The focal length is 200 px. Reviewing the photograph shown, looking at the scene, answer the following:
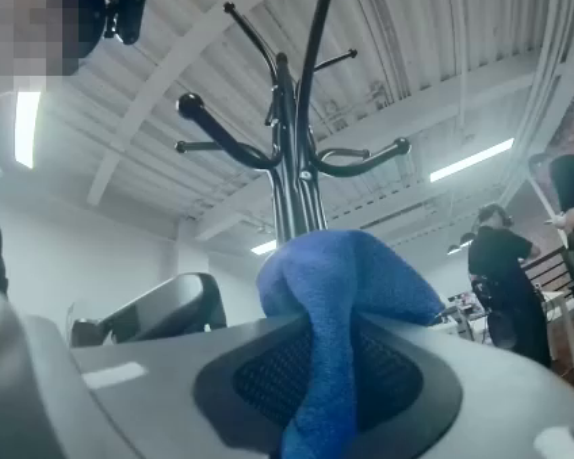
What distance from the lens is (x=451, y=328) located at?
5.379ft

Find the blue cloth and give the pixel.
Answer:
[337, 276]

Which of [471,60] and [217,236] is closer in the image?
[471,60]

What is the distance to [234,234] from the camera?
3804mm

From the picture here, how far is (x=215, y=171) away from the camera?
8.251 ft

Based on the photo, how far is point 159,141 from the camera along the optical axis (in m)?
1.981

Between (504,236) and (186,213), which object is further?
(186,213)

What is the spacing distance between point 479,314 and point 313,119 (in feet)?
8.934

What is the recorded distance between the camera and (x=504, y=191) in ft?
8.760

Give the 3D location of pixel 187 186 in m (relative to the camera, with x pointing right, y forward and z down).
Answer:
(-1.311, 2.613, -0.539)

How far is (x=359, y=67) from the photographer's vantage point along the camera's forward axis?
1.371 meters

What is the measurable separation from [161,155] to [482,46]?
11.683 ft

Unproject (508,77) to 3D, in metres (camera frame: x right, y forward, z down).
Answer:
(2.033, 0.909, -1.464)

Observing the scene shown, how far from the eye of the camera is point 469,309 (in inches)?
71.28

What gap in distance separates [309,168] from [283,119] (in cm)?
9.5

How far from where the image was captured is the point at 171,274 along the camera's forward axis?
9.873 feet

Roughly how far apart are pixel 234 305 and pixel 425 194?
12.882 ft

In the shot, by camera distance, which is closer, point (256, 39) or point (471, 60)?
point (256, 39)
